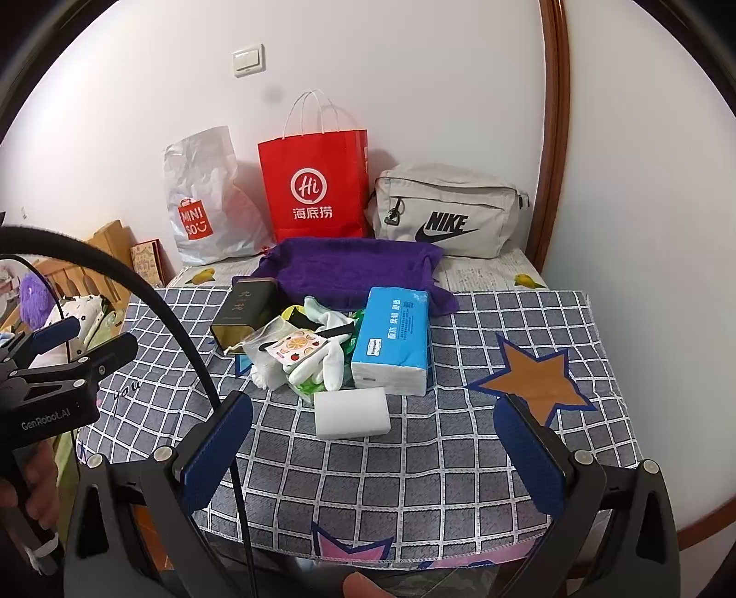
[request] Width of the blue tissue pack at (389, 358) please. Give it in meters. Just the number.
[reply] 0.086
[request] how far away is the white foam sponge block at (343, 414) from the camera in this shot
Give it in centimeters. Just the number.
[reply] 29.4
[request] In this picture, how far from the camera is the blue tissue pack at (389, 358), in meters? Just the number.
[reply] 0.325
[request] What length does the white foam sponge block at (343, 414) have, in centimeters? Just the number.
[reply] 8.0
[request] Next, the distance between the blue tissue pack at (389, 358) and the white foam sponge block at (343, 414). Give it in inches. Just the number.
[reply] 3.3
